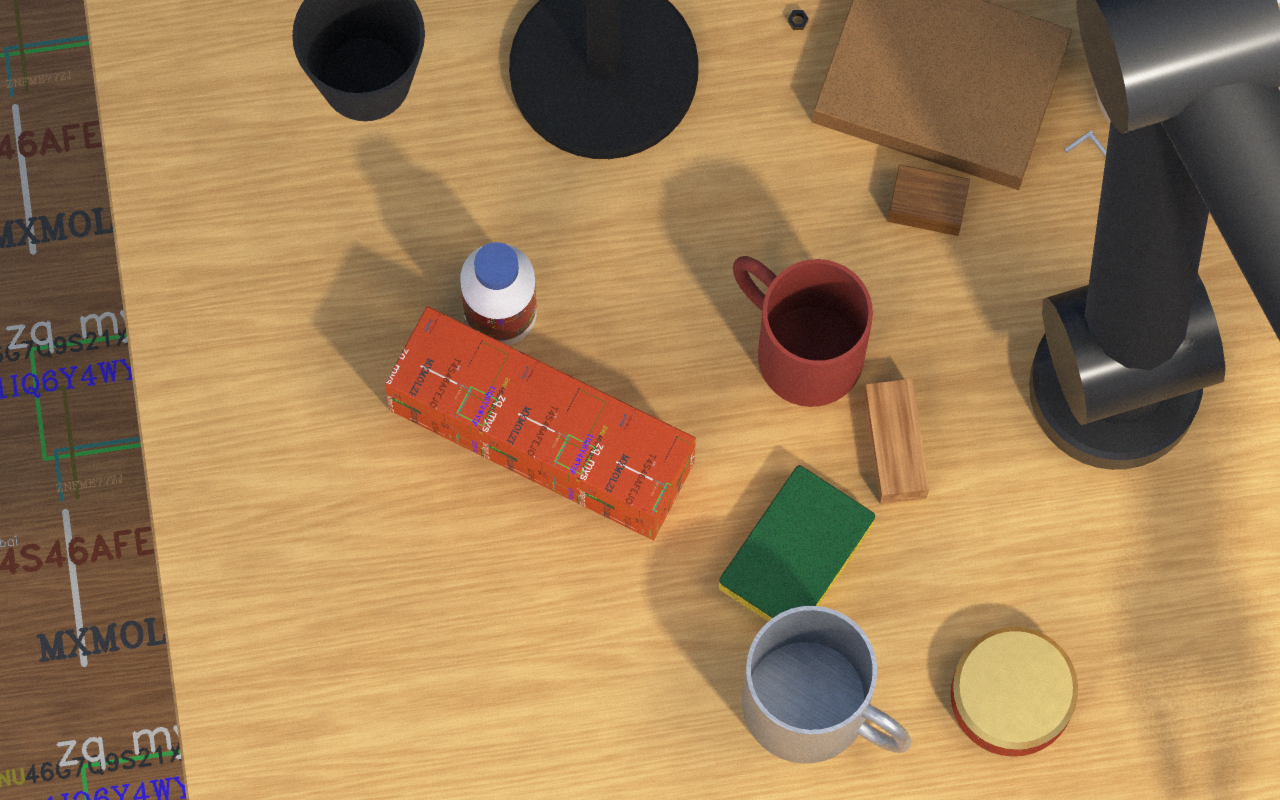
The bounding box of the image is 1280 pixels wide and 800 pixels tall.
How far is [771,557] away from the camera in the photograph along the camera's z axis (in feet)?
10.270

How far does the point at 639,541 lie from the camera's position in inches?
124.36

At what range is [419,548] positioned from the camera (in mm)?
3157

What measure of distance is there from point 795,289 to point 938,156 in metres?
0.155

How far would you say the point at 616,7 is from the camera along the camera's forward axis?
309.8cm

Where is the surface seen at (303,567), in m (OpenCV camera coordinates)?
(-0.233, 0.116, 3.153)

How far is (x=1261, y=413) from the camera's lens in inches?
125.39

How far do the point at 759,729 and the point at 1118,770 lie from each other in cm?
25.1

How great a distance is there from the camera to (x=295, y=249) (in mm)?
3212

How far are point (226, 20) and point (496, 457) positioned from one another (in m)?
0.381

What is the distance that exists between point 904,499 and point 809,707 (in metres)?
0.161

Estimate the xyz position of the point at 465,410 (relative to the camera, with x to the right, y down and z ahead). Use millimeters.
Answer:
(-119, 7, 3106)

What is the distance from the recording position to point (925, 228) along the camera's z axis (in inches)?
126.59

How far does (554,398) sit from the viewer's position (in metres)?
3.109

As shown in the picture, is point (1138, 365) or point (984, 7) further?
point (984, 7)

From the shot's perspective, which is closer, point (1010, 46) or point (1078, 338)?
point (1078, 338)

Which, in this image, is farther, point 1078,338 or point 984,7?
point 984,7

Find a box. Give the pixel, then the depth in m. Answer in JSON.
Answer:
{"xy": [540, 423], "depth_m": 3.104}
